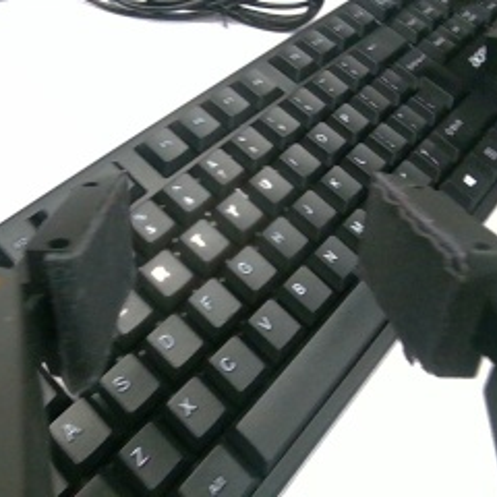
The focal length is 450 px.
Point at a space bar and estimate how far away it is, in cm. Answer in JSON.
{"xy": [268, 429], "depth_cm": 13.7}
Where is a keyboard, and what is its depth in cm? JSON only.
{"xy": [255, 338], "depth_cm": 15.1}
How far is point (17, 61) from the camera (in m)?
0.22
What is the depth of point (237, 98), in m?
0.20
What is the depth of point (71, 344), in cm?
8.2
